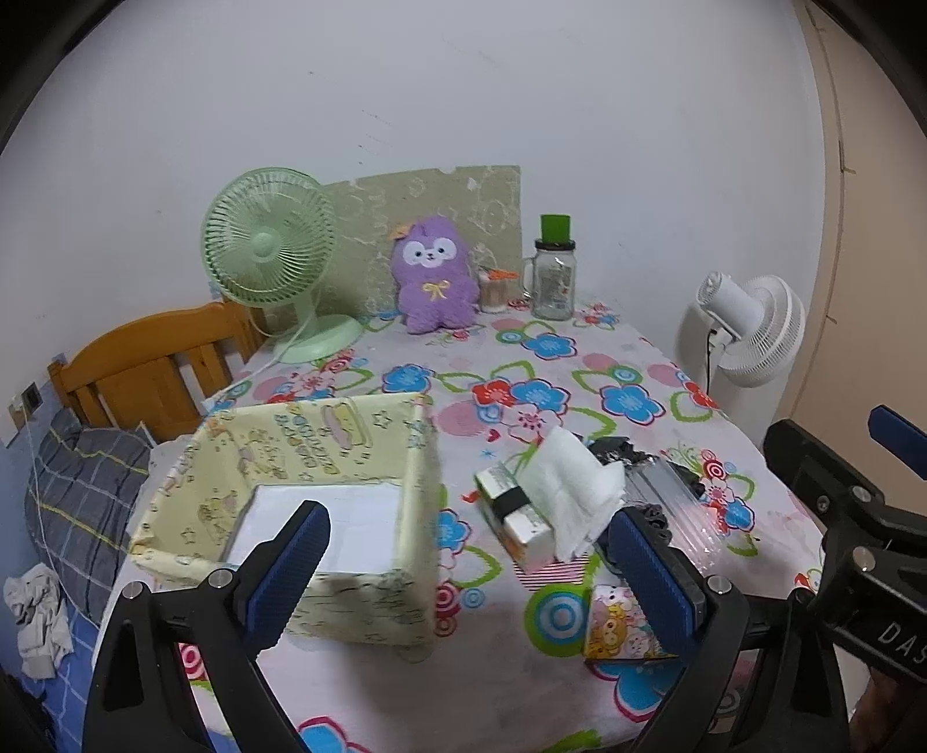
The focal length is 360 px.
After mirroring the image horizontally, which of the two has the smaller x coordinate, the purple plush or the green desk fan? The purple plush
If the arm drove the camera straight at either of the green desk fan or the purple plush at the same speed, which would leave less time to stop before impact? The green desk fan
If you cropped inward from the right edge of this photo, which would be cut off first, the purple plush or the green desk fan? The purple plush
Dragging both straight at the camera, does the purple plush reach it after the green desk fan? Yes
